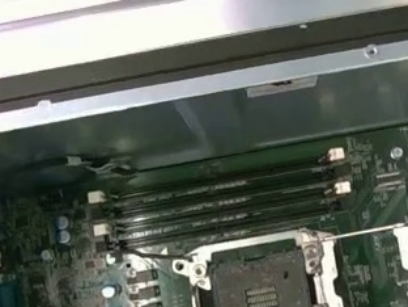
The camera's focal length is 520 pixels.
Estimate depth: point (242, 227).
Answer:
Looks like 32.0 centimeters.
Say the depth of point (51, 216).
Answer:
33.9 centimeters.
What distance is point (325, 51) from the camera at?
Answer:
Estimated at 18.1 centimeters.
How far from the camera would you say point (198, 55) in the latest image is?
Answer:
Roughly 18.6 centimeters.
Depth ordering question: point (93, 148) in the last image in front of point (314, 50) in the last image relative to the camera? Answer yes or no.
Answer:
no
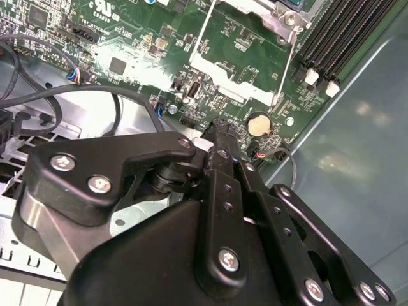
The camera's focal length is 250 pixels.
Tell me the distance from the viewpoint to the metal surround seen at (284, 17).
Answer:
I'd say 16.9 centimeters.
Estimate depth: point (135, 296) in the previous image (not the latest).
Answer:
Close to 32.1 centimeters.
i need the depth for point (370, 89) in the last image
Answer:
Close to 18.5 centimeters.
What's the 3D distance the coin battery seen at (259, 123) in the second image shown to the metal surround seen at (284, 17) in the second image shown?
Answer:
Roughly 8.1 centimeters in a straight line.
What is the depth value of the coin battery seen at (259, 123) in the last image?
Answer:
It's 21.3 centimeters away.
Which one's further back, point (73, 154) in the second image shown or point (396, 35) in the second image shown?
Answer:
Point (396, 35) in the second image shown is further away.
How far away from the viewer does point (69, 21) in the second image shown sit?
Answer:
Maybe 17.3 centimeters.
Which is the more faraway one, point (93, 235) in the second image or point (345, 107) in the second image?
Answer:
Farther: point (345, 107) in the second image
